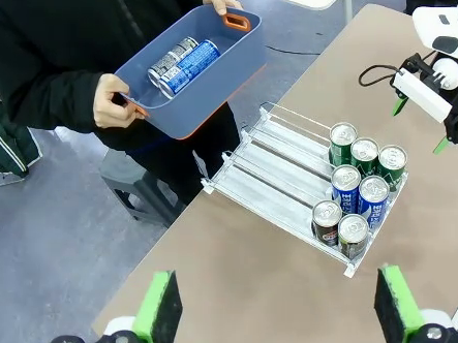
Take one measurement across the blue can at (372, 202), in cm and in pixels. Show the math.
Physical size ~ 4.8 cm
Edges: (359, 202), (387, 203)
Size in pixels = sqrt((387 - 359)**2 + (203 - 202)**2) = 28 px
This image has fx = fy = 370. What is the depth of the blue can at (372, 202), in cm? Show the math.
Depth = focal length * physical size / size in pixels = 370 * 4.8 / 28 = 63.4 cm
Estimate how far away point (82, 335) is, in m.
1.53
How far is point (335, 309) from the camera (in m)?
0.66
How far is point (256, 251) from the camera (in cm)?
74.3
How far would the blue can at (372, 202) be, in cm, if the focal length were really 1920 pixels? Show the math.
Depth = focal length * physical size / size in pixels = 1920 * 4.8 / 28 = 329.1 cm
